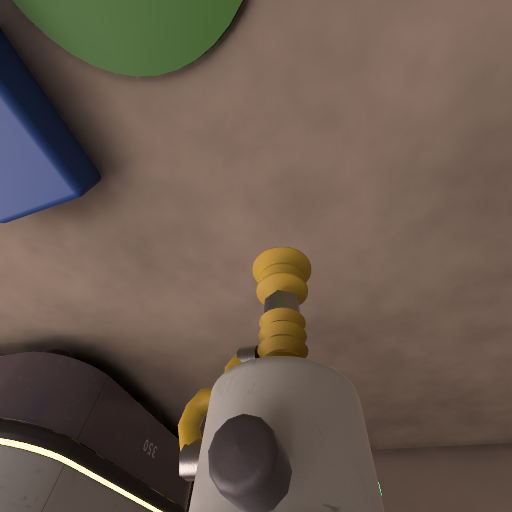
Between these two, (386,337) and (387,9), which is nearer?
(387,9)

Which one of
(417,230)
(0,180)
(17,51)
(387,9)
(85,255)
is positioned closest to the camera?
(387,9)

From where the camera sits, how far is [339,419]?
0.060m

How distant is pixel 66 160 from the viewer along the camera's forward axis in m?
0.283

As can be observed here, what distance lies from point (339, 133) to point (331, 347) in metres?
0.352

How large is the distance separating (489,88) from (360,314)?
0.306m

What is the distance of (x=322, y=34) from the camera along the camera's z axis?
243 millimetres

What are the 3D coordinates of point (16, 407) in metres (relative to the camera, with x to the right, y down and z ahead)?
(-0.349, 0.221, 0.426)

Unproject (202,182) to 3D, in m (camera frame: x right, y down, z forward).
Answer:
(-0.060, -0.083, 0.330)

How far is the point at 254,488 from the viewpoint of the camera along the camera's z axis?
4.2cm

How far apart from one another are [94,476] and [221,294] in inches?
14.32

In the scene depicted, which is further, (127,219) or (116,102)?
(127,219)

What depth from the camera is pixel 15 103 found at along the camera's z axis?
0.247m

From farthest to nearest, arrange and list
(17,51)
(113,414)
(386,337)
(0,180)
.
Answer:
(113,414) > (386,337) > (0,180) > (17,51)

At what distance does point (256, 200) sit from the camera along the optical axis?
1.113 ft

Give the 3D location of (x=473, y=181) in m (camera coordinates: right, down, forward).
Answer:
(0.231, -0.079, 0.311)

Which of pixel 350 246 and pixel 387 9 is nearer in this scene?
pixel 387 9

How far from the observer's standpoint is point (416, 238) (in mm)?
358

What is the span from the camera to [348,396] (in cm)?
6.7

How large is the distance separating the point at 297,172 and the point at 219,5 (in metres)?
0.156

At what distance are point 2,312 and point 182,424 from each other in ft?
1.919

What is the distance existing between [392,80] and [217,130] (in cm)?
16.7

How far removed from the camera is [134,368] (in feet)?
1.899
